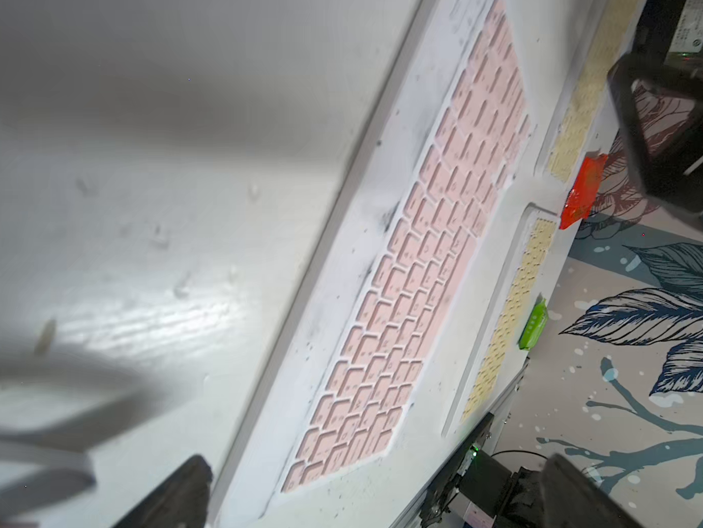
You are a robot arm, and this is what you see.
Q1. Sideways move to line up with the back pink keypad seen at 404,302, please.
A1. 1.7 cm right.

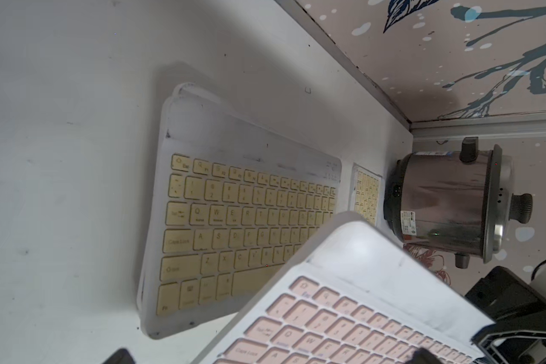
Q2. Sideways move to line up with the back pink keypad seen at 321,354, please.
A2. 2.9 cm right.

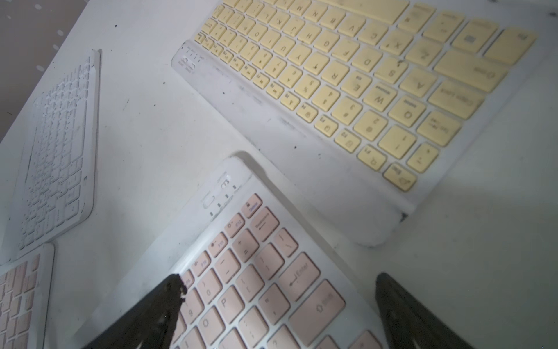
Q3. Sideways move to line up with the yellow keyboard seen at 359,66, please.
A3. 5.0 cm right.

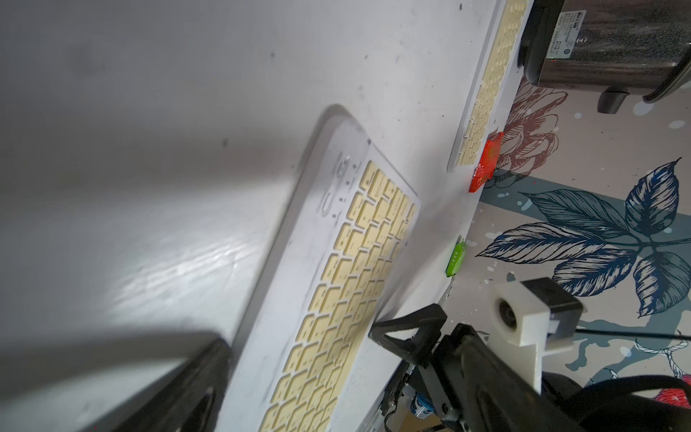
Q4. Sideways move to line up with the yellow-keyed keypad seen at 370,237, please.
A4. 1.8 cm right.

